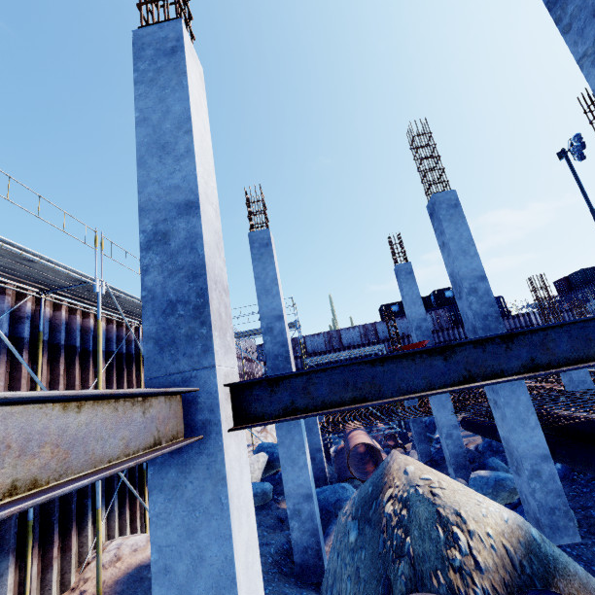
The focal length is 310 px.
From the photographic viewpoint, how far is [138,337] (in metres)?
11.5

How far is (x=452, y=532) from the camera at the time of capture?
10.4 feet

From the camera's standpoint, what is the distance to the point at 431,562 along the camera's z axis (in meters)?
3.10

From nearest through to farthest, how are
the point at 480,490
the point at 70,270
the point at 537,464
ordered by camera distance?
the point at 537,464 < the point at 70,270 < the point at 480,490

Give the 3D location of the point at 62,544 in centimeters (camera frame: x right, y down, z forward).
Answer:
(-546, 576, 725)

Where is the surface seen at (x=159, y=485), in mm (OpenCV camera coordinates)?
(-1027, 1409, 2326)

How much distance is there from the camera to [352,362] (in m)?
2.53

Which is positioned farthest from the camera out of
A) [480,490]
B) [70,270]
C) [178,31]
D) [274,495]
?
[274,495]

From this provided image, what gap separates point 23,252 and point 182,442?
603 cm

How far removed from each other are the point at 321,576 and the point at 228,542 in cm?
568

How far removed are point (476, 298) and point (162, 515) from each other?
7434mm

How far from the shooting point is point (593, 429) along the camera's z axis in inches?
285

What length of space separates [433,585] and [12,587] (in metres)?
7.89

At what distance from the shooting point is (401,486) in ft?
12.6

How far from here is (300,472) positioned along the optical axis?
22.1 ft

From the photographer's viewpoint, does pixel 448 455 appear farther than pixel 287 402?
Yes

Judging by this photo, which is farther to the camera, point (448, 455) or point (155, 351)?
point (448, 455)

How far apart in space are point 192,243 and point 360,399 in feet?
6.60

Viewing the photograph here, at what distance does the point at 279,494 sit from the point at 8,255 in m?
10.1

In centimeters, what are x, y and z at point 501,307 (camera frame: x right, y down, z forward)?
(2206, 112, 3321)

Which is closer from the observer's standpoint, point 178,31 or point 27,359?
point 178,31

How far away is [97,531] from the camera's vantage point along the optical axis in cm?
622

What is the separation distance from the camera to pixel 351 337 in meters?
34.2
